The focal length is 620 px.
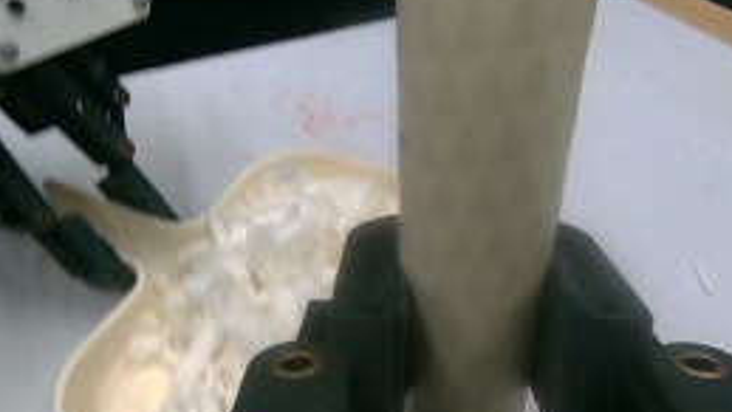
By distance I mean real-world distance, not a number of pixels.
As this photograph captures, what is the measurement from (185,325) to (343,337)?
18.6 centimetres

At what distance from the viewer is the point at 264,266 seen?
267 millimetres

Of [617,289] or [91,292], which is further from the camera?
[91,292]

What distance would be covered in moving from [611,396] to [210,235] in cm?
22.2

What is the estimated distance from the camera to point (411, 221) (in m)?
0.083

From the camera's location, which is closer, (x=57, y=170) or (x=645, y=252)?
(x=645, y=252)

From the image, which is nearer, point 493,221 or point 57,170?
point 493,221

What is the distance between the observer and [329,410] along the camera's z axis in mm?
64

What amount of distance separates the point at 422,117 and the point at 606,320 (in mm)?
34

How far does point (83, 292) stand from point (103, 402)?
0.068m

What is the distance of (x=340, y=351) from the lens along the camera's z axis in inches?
3.00

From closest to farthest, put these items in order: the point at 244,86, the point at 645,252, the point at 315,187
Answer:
the point at 645,252 < the point at 315,187 < the point at 244,86

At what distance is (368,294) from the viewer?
0.082m

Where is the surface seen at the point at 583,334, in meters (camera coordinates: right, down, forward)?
(0.028, 0.016, 0.075)

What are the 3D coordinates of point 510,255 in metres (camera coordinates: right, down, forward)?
(0.019, 0.007, 0.080)

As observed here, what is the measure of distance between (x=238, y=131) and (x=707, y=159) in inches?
10.56

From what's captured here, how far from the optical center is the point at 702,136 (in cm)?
34.8

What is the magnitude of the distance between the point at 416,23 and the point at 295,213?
0.224 metres

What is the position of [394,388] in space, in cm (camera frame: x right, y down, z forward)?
(0.4, 2.4, 7.8)

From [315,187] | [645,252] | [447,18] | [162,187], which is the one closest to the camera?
[447,18]

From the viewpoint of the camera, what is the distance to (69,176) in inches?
13.46

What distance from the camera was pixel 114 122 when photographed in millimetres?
274

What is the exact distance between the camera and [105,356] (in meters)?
0.232
